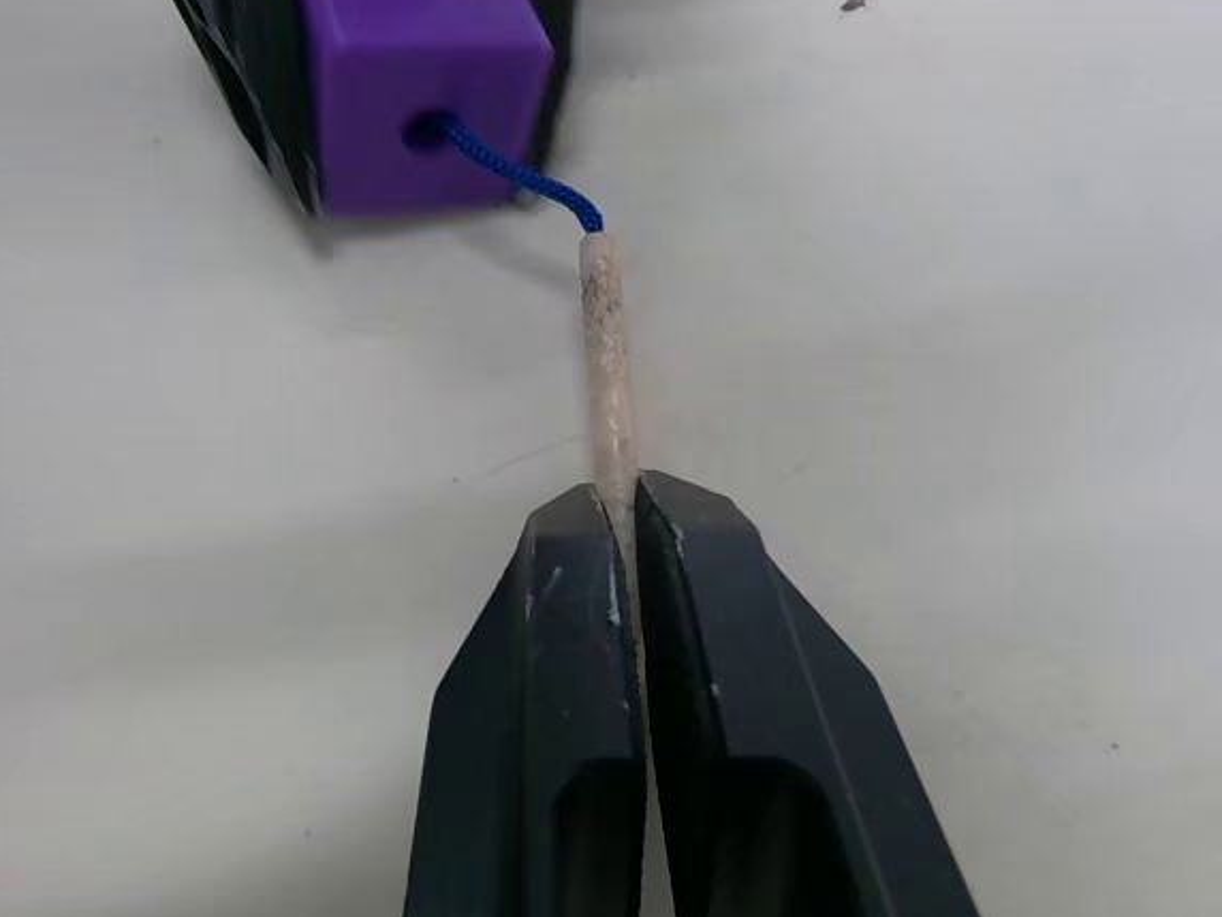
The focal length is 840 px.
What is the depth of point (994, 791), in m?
0.10
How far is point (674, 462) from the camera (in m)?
0.11
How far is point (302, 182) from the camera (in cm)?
11.4
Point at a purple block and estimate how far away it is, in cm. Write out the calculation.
Position in the image: (421, 24)
Opposite edges: (313, 79), (551, 55)
Span in pixels = √((551 − 313)² + (79 − 55)²) = 239 px
Physical span ≈ 3.0 cm
Depth = focal length × physical span ÷ span in pixels = 840 × 3.0 ÷ 239 = 10.5 cm
